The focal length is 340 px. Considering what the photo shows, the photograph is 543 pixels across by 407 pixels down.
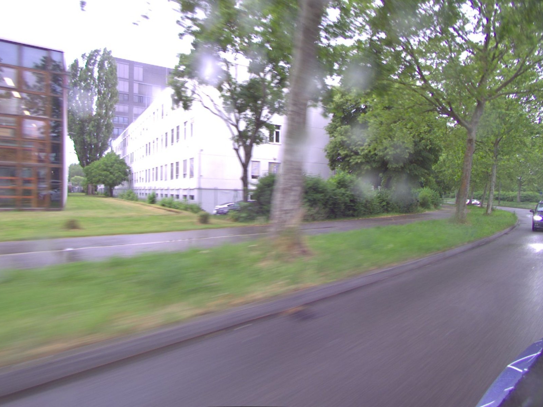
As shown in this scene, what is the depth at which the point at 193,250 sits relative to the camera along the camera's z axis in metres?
7.65

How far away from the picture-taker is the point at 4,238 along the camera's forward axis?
890 centimetres

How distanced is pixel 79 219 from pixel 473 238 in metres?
15.3

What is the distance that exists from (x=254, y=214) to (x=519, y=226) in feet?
55.2

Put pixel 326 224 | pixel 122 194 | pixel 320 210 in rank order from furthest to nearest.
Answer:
pixel 122 194
pixel 320 210
pixel 326 224

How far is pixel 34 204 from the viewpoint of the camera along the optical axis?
17.8m

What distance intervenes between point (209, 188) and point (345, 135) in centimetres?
1377

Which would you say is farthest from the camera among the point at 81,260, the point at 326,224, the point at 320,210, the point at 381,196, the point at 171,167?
the point at 171,167

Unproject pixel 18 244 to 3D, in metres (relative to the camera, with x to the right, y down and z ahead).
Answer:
(-6.60, 1.04, 8.37)

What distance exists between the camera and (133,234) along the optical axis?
1094 cm

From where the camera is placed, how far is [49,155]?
705 inches

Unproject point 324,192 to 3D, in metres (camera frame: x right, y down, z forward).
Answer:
(3.19, -0.64, 20.68)

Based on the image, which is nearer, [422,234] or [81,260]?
[81,260]

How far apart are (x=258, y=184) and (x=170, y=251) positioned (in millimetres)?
9941

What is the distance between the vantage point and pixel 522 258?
9431 mm

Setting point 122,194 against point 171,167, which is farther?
point 122,194

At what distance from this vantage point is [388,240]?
1085cm

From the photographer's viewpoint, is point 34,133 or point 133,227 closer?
point 133,227

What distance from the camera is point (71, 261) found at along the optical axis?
21.6 ft

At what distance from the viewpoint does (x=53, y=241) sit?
9113 millimetres

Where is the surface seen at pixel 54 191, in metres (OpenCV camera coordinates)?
(-12.18, -0.62, 18.13)

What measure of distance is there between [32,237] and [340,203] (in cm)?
1686

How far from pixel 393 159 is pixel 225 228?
21493 mm
